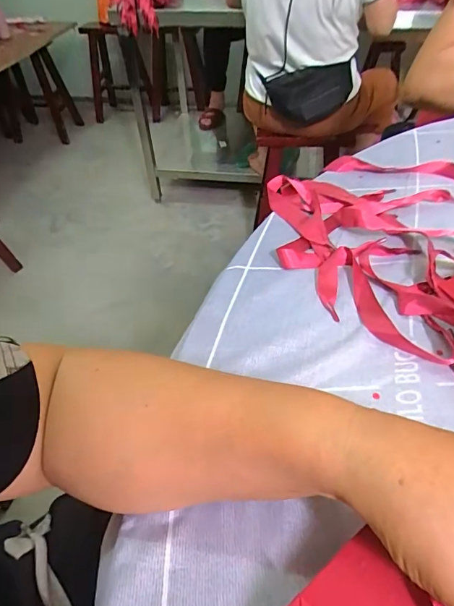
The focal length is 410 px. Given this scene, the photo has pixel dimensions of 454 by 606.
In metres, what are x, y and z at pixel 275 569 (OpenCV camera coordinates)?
(0.028, 0.153, 0.229)

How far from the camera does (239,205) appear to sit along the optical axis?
2204mm

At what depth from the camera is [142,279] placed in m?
1.844

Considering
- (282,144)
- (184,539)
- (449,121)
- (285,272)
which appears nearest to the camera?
(184,539)

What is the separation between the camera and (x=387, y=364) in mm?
322

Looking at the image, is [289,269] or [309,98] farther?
[309,98]

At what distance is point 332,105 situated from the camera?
126.8cm

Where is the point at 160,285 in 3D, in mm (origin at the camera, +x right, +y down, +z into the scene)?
(-297, -79, 1856)

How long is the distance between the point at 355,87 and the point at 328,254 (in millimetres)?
1077

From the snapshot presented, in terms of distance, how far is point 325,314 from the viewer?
363 mm

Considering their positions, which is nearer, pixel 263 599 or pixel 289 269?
pixel 263 599

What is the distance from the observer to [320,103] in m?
1.271

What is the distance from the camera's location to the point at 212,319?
376mm

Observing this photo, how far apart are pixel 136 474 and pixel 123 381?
0.174 feet

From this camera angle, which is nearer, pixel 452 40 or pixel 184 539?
pixel 184 539

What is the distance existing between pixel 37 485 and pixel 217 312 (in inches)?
7.65

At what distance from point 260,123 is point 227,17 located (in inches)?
19.30

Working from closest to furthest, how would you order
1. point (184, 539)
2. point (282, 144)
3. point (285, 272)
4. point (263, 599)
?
point (263, 599)
point (184, 539)
point (285, 272)
point (282, 144)

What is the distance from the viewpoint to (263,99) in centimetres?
135.0

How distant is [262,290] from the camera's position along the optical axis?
39.2cm

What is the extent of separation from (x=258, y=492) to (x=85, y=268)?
175.5 centimetres

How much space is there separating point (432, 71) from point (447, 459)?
79.3 centimetres

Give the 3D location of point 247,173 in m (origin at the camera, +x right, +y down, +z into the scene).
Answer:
(0.100, -0.620, 1.978)
